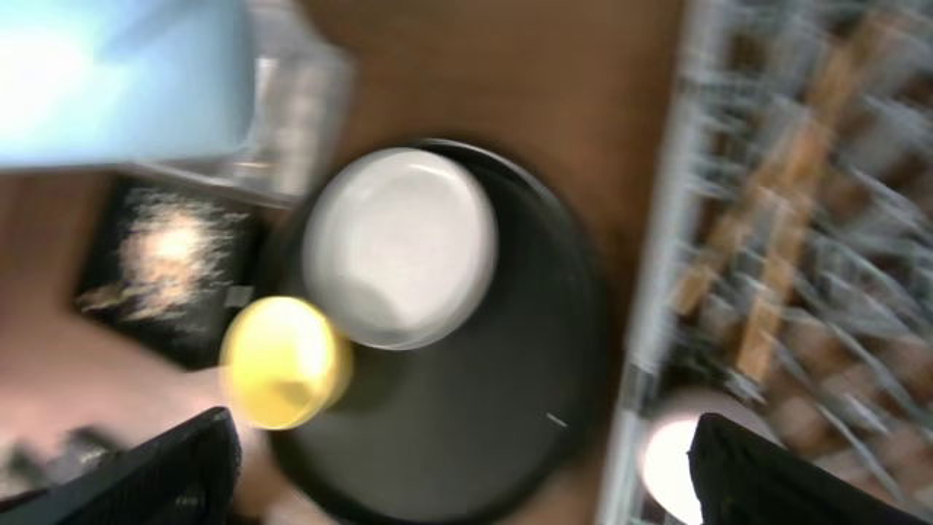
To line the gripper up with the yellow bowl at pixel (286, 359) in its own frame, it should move 18.2cm left and 22.0cm down.
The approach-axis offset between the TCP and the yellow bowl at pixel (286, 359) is 32.4cm.
